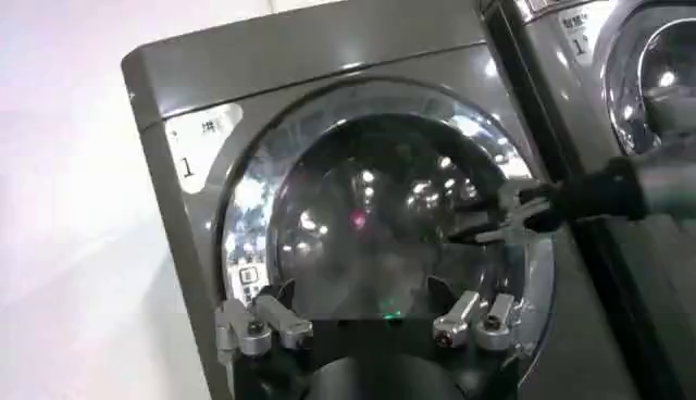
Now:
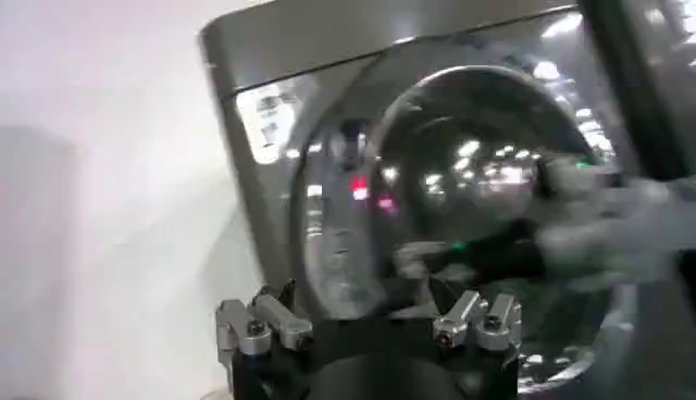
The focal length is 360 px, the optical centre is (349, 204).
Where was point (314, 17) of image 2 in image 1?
[242, 48]
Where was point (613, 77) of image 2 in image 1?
[526, 108]
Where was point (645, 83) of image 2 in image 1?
[552, 114]
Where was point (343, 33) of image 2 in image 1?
[271, 64]
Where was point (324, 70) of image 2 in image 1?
[252, 99]
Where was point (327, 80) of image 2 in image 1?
[255, 110]
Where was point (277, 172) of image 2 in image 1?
[203, 201]
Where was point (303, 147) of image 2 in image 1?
[230, 176]
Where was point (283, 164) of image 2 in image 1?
[209, 193]
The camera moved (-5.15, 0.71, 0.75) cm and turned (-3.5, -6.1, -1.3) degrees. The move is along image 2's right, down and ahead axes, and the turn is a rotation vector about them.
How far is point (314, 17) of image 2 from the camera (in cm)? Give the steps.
Same point in image 1: (242, 48)
Lens distortion: small
Without the rotation = (242, 48) rotated by (3.5, 6.1, 1.3) degrees = (284, 24)
Parallax in x = 284 - 314 = -30 px
Pixels from centre = 284 - 349 = -65 px
Depth = (focal length * move right - pixels from centre * move ahead) / parallax = (360 * (-5.15) - (-65) * 0.75) / (-30) = (-1854 - (-48.75)) / (-30) = -1805.25 / (-30) = 60.2 cm
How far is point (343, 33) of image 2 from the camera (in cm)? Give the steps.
Same point in image 1: (271, 64)
Lens distortion: small
Without the rotation = (271, 64) rotated by (3.5, 6.1, 1.3) degrees = (312, 39)
Parallax in x = 312 - 343 = -31 px
Pixels from centre = 312 - 349 = -37 px
Depth = (focal length * move right - pixels from centre * move ahead) / parallax = (360 * (-5.15) - (-37) * 0.75) / (-31) = (-1854 - (-27.75)) / (-31) = -1826.25 / (-31) = 58.9 cm
